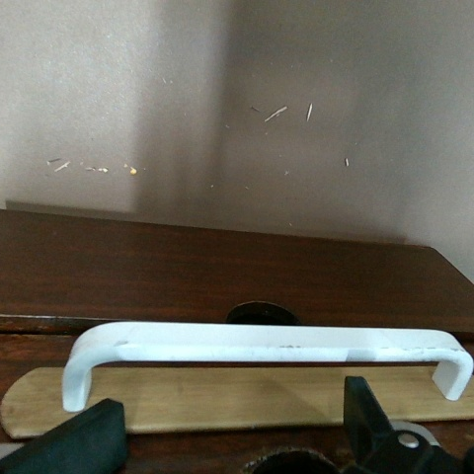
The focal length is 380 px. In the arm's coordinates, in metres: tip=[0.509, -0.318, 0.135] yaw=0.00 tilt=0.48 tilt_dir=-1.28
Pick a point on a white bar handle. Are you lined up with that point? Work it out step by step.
White bar handle: at (263, 344)
Where the gripper would land: (231, 386)
Offset right in the picture ≈ 0.012 m
Offset up in the picture ≈ 0.034 m
Picture right, in the arm's axes = (cos(yaw), sin(yaw)) = (cos(0.00), sin(0.00)) = (1.000, 0.000)
Picture up, in the arm's axes = (-sin(yaw), cos(yaw)) = (0.000, 1.000)
Move = offset right * picture right + offset up * picture up = 0.012 * (1.000, 0.000) + 0.034 * (0.000, 1.000) = (0.012, 0.034) m
Goal = tip + move = (0.509, -0.318) + (0.012, 0.034) = (0.521, -0.284) m
Distance to move = sqrt(0.012^2 + 0.034^2) = 0.036 m
Lined up (within 0.02 m)? 0.036 >= 0.02, so no
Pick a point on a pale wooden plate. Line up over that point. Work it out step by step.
Pale wooden plate: at (233, 395)
Where the gripper would land: (231, 386)
Offset right in the picture ≈ 0.000 m
Offset up in the picture ≈ 0.009 m (as if seen from straight overhead; perspective puts the point's pixel below the landing spot)
Picture right, in the arm's axes = (cos(yaw), sin(yaw)) = (cos(0.00), sin(0.00)) = (1.000, 0.000)
Picture up, in the arm's axes = (-sin(yaw), cos(yaw)) = (0.000, 1.000)
Move = offset right * picture right + offset up * picture up = 0.000 * (1.000, 0.000) + 0.009 * (0.000, 1.000) = (0.000, 0.009) m
Goal = tip + move = (0.509, -0.318) + (0.000, 0.009) = (0.509, -0.309) m
Distance to move = sqrt(0.000^2 + 0.009^2) = 0.009 m
Lined up before moving (within 0.02 m)? 0.009 < 0.02, so yes
